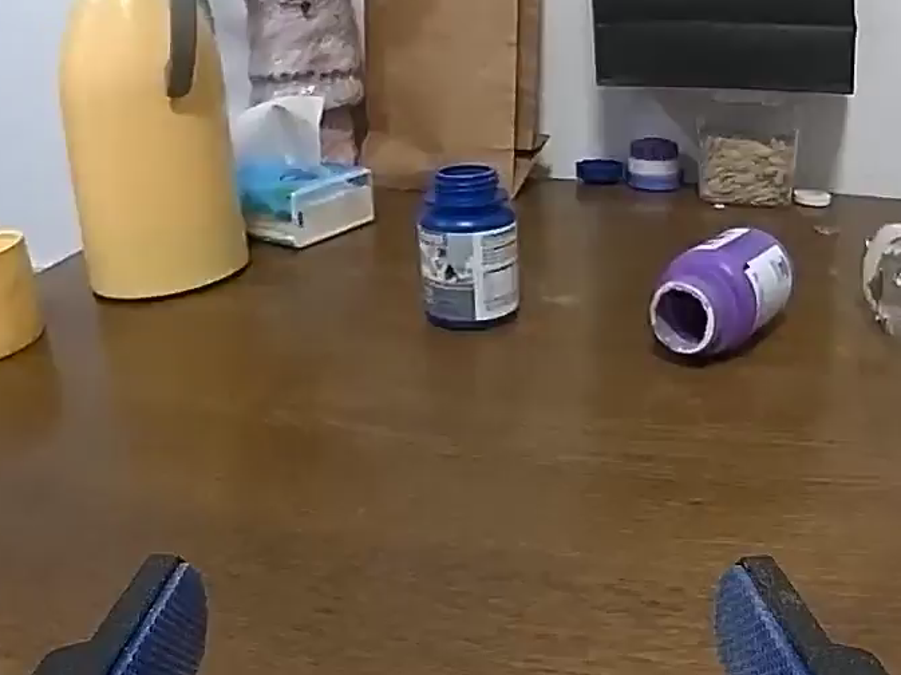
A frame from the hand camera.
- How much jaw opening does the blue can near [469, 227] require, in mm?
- Approximately 61 mm.
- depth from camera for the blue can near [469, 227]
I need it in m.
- Approximately 0.503 m.
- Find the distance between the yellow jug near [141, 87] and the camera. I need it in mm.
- Approximately 555 mm.
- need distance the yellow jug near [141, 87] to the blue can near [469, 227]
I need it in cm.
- Approximately 27.2 cm.
